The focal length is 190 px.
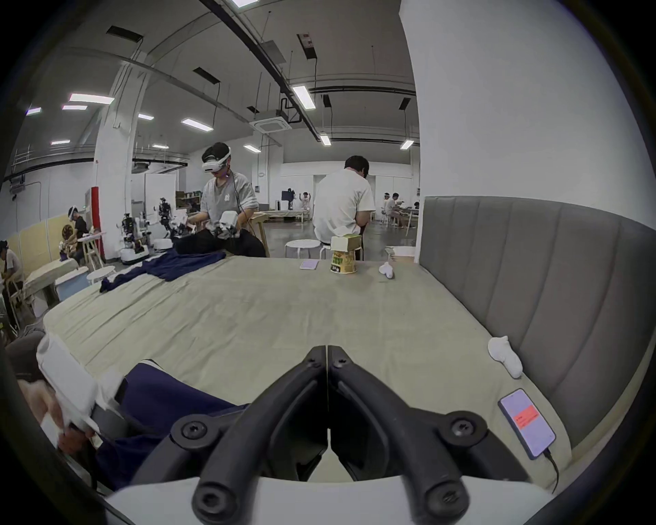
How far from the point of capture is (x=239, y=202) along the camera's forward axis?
1.306 meters

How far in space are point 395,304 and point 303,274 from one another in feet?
1.398

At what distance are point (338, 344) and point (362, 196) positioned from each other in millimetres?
1128

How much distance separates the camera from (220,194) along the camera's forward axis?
4.196 ft

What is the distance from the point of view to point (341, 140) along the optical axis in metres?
7.709

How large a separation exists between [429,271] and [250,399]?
2.995ft

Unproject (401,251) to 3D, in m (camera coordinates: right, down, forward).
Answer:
(1.281, -0.209, 3.219)

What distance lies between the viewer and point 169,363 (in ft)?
0.990

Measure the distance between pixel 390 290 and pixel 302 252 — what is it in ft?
3.091

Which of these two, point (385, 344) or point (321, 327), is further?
point (321, 327)

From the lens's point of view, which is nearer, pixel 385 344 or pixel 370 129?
pixel 385 344

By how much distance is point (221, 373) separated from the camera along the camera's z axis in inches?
12.47

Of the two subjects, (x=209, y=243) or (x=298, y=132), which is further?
(x=298, y=132)

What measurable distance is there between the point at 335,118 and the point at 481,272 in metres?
10.026

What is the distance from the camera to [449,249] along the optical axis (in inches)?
27.39

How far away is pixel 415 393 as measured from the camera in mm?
281

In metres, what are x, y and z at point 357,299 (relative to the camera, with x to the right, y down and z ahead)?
(0.101, 0.122, 0.647)

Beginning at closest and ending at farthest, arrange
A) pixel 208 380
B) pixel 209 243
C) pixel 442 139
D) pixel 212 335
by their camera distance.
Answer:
pixel 208 380 → pixel 212 335 → pixel 442 139 → pixel 209 243

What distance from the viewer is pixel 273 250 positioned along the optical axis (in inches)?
142.38

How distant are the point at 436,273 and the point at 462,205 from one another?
34.2 centimetres

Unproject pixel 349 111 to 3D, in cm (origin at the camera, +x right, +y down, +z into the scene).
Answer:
(95.7, -683.8, 702.8)

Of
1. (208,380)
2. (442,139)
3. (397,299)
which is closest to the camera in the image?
(208,380)

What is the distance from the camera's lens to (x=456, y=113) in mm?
649
